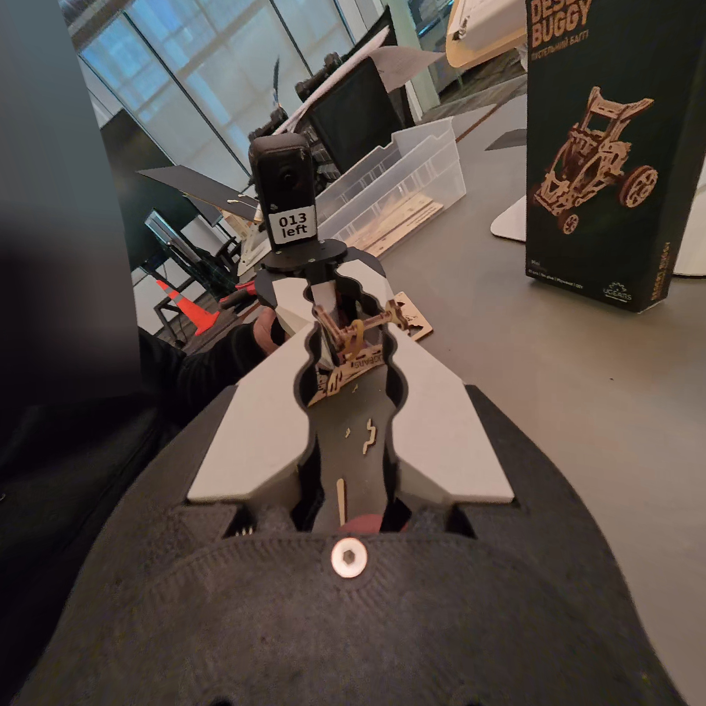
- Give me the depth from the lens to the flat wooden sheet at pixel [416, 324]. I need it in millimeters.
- 313 mm from the camera.
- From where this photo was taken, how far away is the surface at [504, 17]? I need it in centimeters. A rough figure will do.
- 21 cm.
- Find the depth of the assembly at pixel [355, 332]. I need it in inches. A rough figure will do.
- 6 in or so.
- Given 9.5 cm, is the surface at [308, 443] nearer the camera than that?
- Yep.
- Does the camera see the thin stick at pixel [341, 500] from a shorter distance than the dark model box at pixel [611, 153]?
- Nope.
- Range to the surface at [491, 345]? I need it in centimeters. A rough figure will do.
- The camera is 25 cm from the surface at [491, 345].
